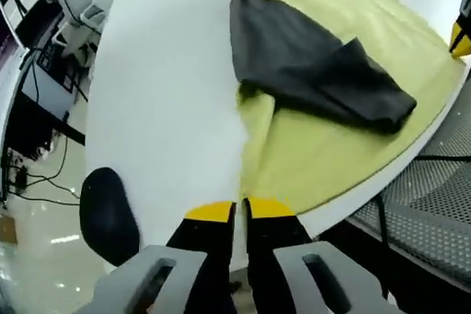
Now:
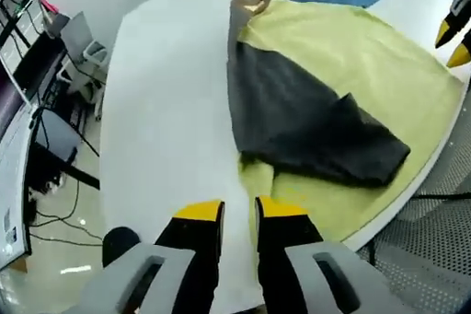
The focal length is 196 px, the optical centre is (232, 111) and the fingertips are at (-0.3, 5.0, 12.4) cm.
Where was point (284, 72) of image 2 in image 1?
[289, 18]
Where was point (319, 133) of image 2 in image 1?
[325, 70]
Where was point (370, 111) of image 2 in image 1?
[377, 60]
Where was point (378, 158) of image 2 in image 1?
[386, 102]
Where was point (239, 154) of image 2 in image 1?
[239, 84]
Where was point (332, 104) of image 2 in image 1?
[337, 49]
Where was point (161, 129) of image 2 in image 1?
[157, 66]
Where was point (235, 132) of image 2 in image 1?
[235, 64]
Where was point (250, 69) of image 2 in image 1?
[254, 13]
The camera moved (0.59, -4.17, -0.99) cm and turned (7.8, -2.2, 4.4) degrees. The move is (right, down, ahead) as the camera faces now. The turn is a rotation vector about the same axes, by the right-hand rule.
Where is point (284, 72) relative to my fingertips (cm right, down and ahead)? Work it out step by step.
Same point in image 1: (289, 18)
Lens distortion: too large to triangulate
Depth ~ 23.5 cm
Right of the camera ~ 6.6 cm
Down from the camera ~ -4.9 cm
From the fingertips = (right, down, depth) - fingertips = (6.6, -4.9, 23.5) - (-0.3, 5.0, 12.4) = (6.9, -9.9, 11.1) cm
Between the fingers? no
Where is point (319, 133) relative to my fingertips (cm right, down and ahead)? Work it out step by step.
Same point in image 1: (325, 70)
Lens distortion: too large to triangulate
Depth ~ 16.7 cm
Right of the camera ~ 8.1 cm
Down from the camera ~ 2.0 cm
From the fingertips = (right, down, depth) - fingertips = (8.1, 2.0, 16.7) - (-0.3, 5.0, 12.4) = (8.4, -3.0, 4.3) cm
Between the fingers? no
